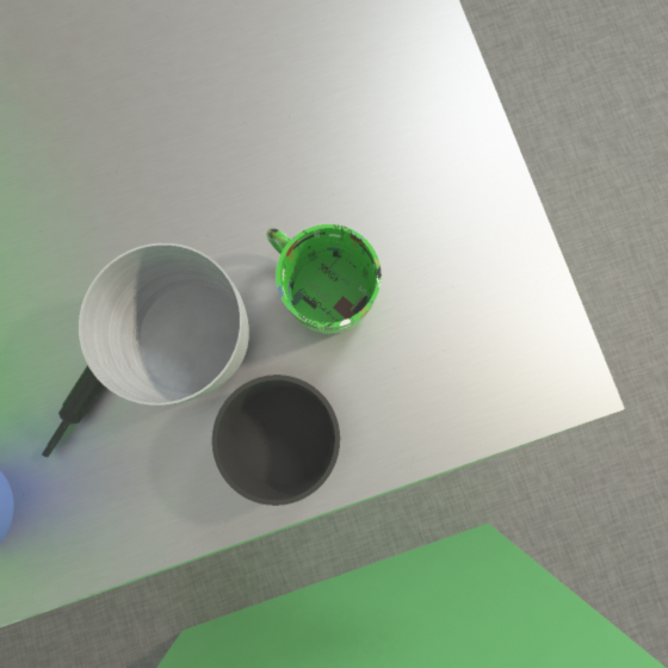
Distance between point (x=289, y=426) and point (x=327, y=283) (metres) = 0.136 meters
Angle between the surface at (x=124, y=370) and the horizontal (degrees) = 83 deg
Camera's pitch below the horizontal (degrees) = 83 deg
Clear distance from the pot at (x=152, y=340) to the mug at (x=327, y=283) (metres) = 0.030 meters
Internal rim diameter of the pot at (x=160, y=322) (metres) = 0.120 meters
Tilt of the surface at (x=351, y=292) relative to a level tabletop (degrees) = 0 deg
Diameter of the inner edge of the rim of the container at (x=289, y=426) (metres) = 0.094 meters
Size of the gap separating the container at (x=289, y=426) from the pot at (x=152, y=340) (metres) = 0.011 meters
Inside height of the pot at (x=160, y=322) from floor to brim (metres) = 0.090 meters
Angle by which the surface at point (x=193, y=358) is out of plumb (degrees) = 90 deg
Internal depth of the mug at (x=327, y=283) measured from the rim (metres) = 0.071 meters
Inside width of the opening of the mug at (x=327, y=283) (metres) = 0.078 meters
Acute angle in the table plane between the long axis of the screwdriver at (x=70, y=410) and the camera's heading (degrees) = 35 deg
